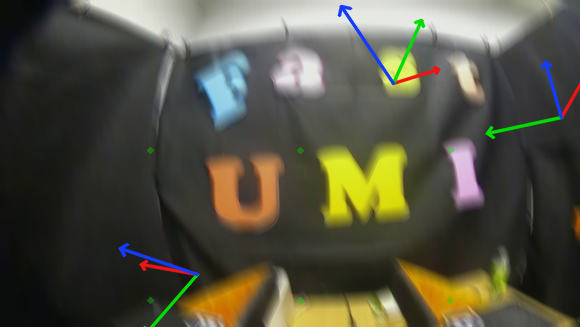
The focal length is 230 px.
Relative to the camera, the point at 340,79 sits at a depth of 32.9 inches.
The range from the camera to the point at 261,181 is 32.9 inches.
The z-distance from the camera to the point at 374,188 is 30.3 inches.
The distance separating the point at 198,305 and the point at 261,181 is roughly 29.5 inches.
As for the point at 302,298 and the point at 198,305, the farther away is the point at 302,298.
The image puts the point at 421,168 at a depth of 29.4 inches.
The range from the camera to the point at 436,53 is 30.7 inches.
